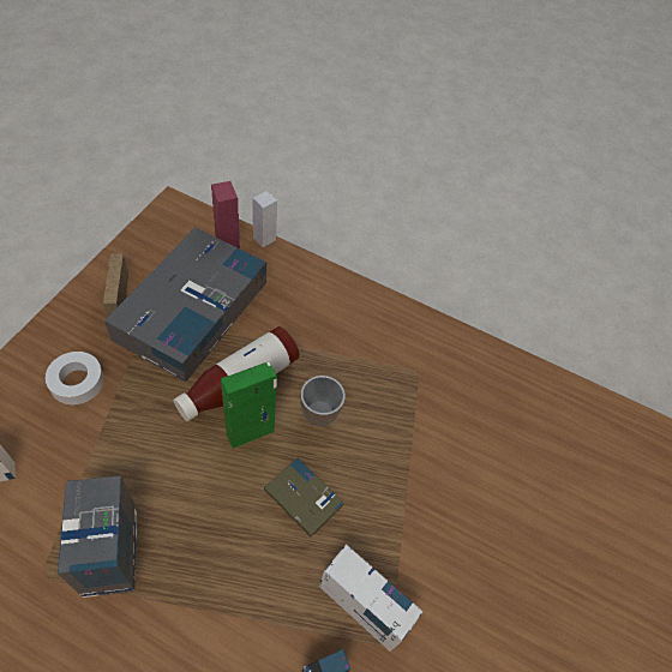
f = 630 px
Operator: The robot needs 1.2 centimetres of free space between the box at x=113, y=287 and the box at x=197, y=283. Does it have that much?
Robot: No
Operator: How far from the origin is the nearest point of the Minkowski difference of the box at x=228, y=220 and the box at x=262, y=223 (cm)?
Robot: 2.4 centimetres
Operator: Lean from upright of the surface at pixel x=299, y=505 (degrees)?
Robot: 90 degrees
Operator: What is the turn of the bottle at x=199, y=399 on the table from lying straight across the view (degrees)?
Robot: 40 degrees
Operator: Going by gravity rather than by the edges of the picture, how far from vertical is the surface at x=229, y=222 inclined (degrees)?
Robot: 0 degrees
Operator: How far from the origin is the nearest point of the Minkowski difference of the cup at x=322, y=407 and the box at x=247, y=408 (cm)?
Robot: 3.4 centimetres
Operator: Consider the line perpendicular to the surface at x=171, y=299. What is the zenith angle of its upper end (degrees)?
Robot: 0 degrees
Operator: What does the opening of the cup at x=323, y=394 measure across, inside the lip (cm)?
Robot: 4.6 centimetres
